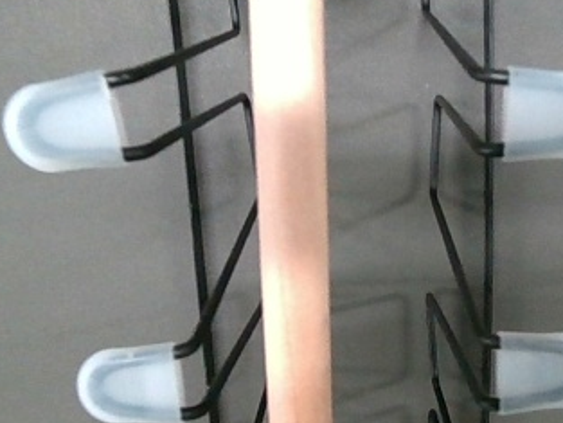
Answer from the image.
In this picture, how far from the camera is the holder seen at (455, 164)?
29.8 centimeters
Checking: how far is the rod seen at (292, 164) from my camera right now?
12.7 centimeters
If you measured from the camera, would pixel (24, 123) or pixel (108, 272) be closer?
pixel (24, 123)
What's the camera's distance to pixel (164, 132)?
31.2 centimeters
